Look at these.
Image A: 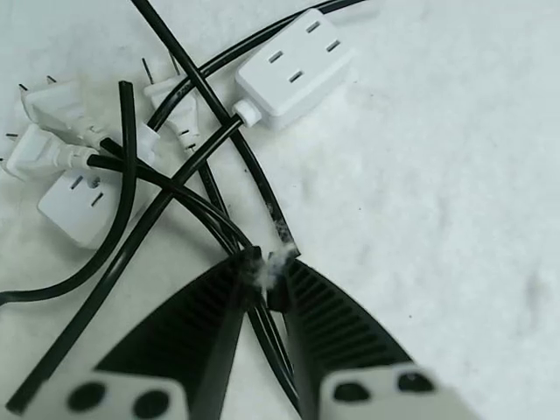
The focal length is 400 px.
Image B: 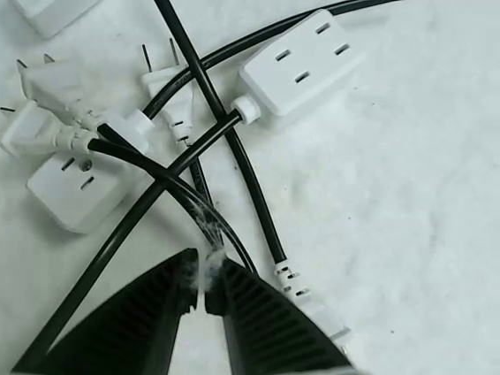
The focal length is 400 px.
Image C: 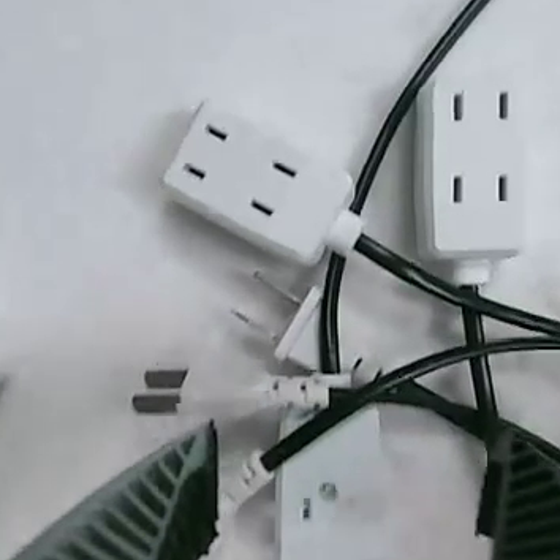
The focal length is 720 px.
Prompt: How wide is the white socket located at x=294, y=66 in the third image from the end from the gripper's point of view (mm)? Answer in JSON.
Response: {"answer_mm": 46}

